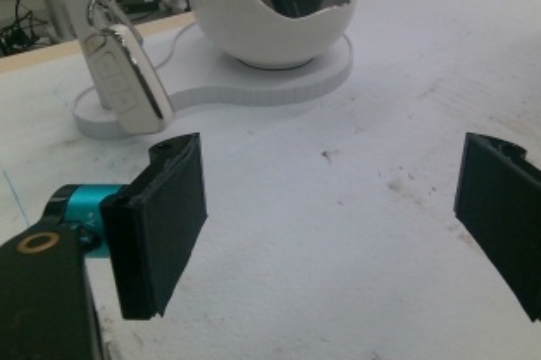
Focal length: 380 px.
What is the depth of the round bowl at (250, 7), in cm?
28.9
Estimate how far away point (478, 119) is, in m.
0.299
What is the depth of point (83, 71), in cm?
32.5
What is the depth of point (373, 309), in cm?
17.8
